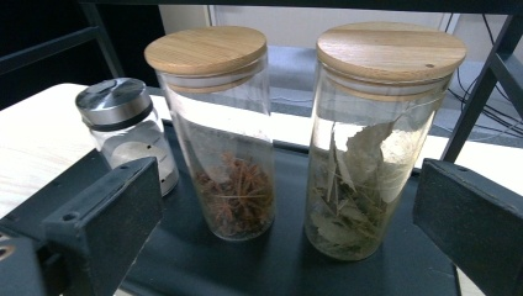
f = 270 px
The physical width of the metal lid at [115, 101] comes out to 2 inches.
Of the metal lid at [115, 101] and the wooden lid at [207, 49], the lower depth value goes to the wooden lid.
